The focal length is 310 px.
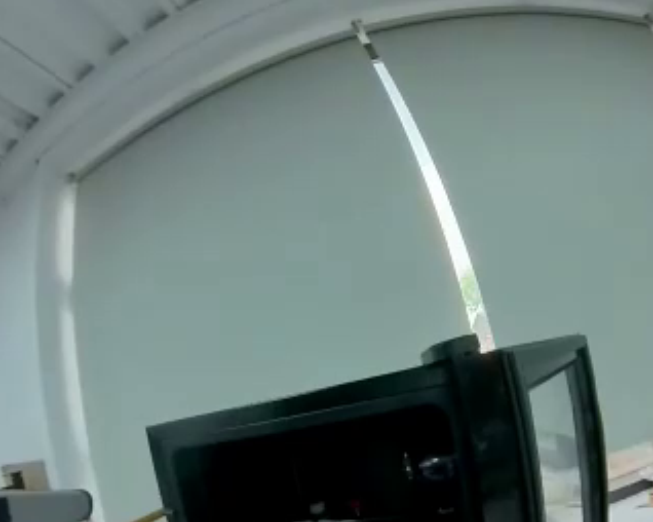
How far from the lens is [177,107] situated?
1.50 metres

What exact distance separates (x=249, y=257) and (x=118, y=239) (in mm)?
732

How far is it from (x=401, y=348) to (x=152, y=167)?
1.39 m

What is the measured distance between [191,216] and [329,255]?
61.9cm

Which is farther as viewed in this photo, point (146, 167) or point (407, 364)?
point (146, 167)

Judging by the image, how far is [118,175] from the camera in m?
1.49

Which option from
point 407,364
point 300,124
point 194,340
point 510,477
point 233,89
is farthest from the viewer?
point 233,89

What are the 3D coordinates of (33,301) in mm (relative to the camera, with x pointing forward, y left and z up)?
(1121, 1341, -83)

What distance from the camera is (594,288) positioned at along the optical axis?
2.893 feet

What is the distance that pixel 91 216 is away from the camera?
145.9cm

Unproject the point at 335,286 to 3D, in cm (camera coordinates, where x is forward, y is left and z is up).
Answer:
(106.1, -3.1, -8.5)

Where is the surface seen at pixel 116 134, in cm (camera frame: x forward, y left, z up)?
(151.3, 108.6, 73.5)

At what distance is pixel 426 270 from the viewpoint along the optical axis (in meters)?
1.02

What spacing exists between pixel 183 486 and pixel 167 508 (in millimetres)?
38

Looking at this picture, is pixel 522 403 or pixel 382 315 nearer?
pixel 522 403

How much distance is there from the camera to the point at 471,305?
959mm

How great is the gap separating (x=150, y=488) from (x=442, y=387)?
4.463 ft

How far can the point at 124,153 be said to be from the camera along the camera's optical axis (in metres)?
1.53

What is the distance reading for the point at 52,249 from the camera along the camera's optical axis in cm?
131.9

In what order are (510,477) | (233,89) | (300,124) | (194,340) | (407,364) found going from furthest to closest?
(233,89) > (300,124) > (194,340) > (407,364) > (510,477)

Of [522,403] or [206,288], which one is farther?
[206,288]

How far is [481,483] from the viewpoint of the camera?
6.87 inches

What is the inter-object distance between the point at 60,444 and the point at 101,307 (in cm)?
65.4
